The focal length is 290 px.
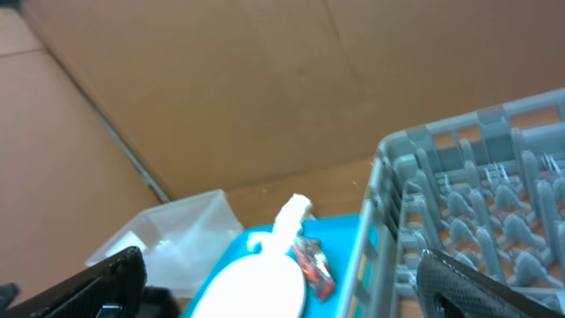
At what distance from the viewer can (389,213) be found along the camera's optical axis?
0.387m

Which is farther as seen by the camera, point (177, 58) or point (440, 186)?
point (177, 58)

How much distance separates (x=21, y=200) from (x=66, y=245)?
7.08 inches

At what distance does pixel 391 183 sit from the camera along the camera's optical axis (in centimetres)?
42.7

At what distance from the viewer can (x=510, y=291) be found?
0.064 meters

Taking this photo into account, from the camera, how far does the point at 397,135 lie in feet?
1.459

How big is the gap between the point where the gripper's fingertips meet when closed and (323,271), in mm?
306

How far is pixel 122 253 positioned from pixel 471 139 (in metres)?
0.454

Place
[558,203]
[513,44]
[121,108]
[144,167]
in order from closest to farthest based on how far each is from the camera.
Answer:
1. [558,203]
2. [513,44]
3. [121,108]
4. [144,167]

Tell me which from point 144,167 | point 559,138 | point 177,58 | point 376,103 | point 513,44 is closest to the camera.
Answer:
point 559,138

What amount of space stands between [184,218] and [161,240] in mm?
132

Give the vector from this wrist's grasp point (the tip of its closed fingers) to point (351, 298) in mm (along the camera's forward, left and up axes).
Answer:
(151, -62, -86)

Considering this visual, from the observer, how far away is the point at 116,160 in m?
1.035

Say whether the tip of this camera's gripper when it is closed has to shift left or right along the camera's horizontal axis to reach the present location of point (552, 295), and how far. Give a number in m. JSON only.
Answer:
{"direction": "right", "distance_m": 0.236}

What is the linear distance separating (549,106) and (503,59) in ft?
0.550

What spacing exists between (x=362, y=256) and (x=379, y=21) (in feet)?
1.379

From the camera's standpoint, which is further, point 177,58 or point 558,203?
point 177,58

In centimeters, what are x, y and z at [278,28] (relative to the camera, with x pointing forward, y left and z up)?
(58.4, 0.3, 26.4)

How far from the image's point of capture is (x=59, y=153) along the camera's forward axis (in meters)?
0.892

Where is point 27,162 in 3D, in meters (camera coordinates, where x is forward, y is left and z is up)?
(0.826, 0.734, -0.015)

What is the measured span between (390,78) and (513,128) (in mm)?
233

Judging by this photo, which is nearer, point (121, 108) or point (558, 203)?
point (558, 203)

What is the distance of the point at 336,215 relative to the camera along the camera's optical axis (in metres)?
0.523

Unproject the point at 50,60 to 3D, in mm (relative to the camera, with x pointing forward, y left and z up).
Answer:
(923, 746, 316)

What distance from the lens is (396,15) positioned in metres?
0.495

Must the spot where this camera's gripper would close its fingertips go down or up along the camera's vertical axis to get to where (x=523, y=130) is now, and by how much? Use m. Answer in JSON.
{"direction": "up", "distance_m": 0.071}

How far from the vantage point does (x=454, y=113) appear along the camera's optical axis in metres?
0.541
